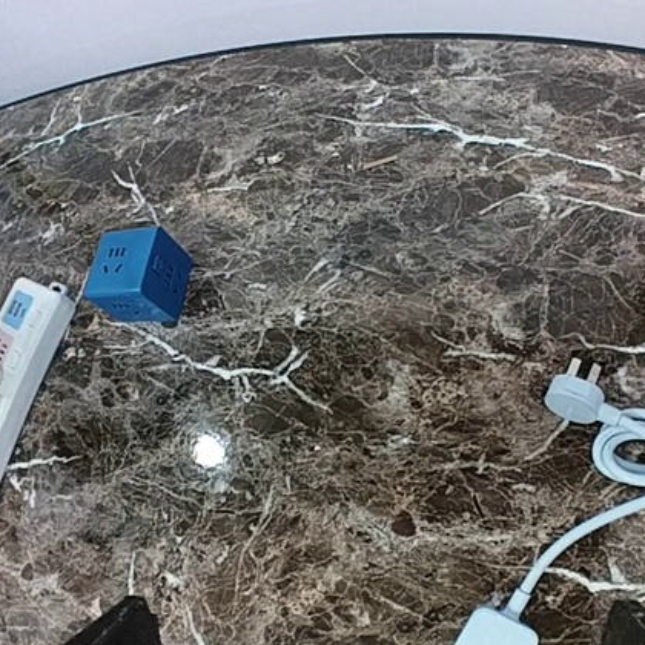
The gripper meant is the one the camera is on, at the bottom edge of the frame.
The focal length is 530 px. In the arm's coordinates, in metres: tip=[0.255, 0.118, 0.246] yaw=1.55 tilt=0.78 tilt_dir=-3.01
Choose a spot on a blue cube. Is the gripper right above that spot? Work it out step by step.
Blue cube: at (140, 272)
Going straight down, the gripper lands at: (441, 570)
Gap right in the picture ~ -0.210 m
Gap up in the picture ~ 0.203 m
Picture right, in the arm's axes = (cos(yaw), sin(yaw)) = (cos(1.55), sin(1.55)) = (0.021, 1.000)
Picture up, in the arm's axes = (-sin(yaw), cos(yaw)) = (-1.000, 0.021)
Move = gap right * picture right + gap up * picture up = -0.210 * (0.021, 1.000) + 0.203 * (-1.000, 0.021) = (-0.207, -0.206) m
Goal = tip + move = (0.255, 0.118) + (-0.207, -0.206) = (0.048, -0.088) m
Distance to move = sqrt((-0.207)**2 + (-0.206)**2) = 0.292 m
Lined up (within 0.02 m)? 0.292 >= 0.02, so no
